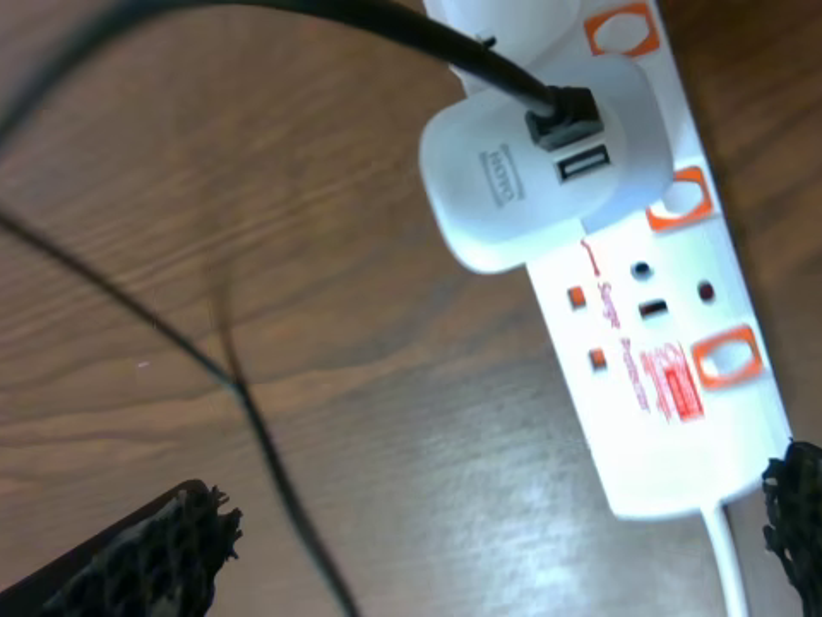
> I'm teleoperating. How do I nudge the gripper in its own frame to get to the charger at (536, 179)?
right by 1.6 cm / up by 4.0 cm / forward by 7.9 cm
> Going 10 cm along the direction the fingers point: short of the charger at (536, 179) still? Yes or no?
no
